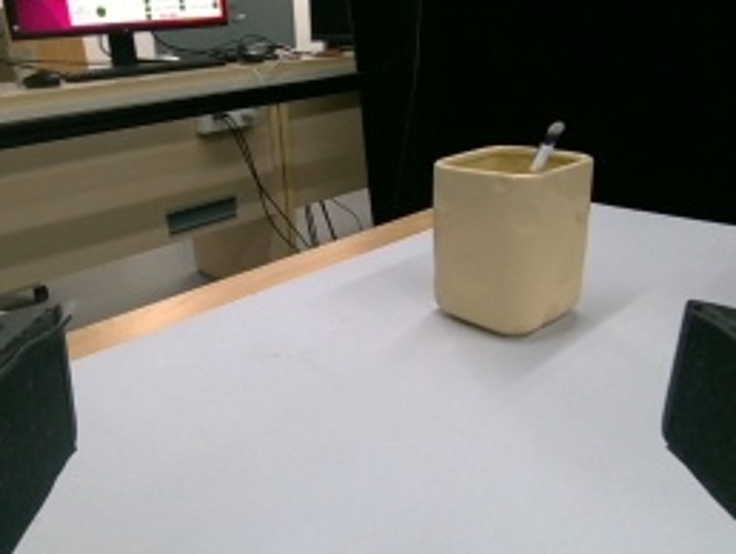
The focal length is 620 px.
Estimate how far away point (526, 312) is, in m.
0.39
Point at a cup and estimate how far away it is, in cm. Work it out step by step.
Pixel: (512, 235)
Edge pixels: (435, 241), (586, 241)
Size in pixels = 586 - 435 = 151 px
True size: about 9.7 cm
Distance = focal length * true size / size in pixels = 620 * 9.7 / 151 = 39.8 cm
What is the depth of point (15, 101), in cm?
129.4
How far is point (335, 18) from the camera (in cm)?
245.8
